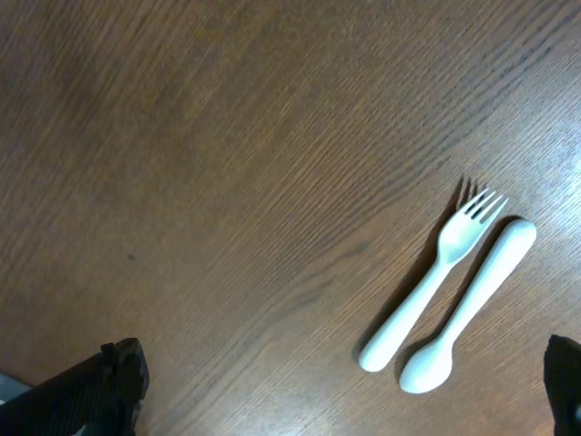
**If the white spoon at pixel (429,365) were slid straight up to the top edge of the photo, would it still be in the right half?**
yes

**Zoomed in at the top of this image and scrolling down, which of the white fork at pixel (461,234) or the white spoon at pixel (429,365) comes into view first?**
the white fork

